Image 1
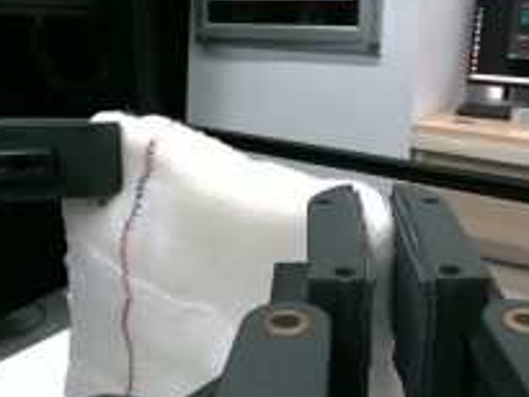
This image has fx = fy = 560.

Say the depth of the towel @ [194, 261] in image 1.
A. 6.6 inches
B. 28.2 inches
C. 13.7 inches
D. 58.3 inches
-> A. 6.6 inches
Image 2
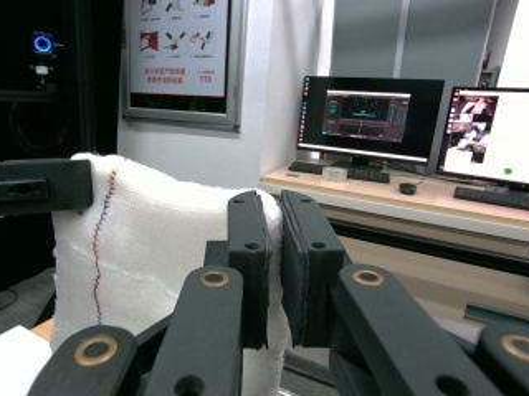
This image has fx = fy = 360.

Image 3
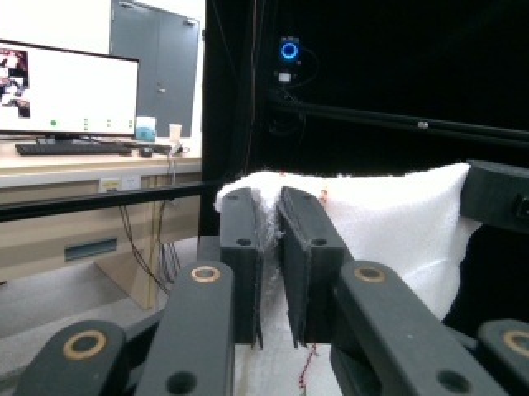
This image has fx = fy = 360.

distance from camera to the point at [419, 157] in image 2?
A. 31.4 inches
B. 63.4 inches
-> B. 63.4 inches
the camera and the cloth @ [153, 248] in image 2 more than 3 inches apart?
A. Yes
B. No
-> A. Yes
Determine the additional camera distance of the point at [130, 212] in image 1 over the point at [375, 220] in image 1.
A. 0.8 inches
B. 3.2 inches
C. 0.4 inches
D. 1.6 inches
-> B. 3.2 inches
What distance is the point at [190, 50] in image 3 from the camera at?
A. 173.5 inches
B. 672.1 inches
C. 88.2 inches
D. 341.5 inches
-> A. 173.5 inches
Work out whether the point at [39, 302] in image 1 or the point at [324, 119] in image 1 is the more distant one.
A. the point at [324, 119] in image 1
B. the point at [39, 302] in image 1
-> B. the point at [39, 302] in image 1
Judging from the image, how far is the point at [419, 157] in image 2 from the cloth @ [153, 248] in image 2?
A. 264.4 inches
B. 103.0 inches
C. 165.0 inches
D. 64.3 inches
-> D. 64.3 inches
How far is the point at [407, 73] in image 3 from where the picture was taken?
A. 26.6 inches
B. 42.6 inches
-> B. 42.6 inches
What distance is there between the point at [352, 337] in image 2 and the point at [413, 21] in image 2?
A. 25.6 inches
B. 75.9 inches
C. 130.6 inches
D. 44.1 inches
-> B. 75.9 inches
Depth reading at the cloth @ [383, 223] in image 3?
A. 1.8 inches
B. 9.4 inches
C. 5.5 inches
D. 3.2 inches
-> C. 5.5 inches
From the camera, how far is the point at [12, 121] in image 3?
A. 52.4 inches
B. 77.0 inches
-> A. 52.4 inches
